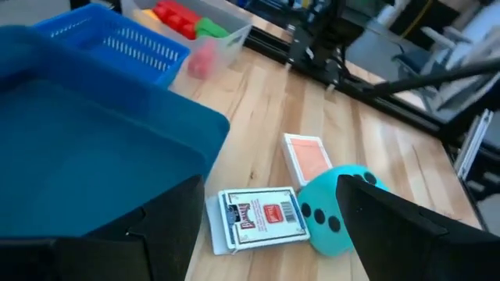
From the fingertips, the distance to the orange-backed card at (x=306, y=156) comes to 10.6 inches.
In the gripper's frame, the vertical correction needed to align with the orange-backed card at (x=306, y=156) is 3.5 inches down.
